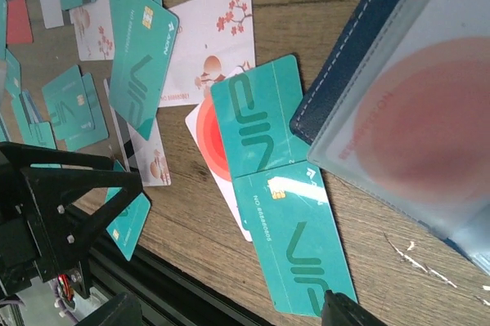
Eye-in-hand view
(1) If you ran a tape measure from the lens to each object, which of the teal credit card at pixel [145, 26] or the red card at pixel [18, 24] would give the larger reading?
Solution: the red card
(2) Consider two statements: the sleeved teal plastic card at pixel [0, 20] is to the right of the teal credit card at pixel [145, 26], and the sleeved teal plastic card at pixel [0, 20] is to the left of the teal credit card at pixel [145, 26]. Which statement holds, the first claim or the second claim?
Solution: the second claim
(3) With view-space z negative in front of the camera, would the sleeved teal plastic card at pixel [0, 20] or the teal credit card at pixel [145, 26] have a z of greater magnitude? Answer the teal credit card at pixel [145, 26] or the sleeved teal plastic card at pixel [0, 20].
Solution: the sleeved teal plastic card
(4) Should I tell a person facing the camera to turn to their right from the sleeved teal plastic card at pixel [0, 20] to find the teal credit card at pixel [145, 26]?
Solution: no
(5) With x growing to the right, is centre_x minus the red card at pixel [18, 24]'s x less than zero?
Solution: no
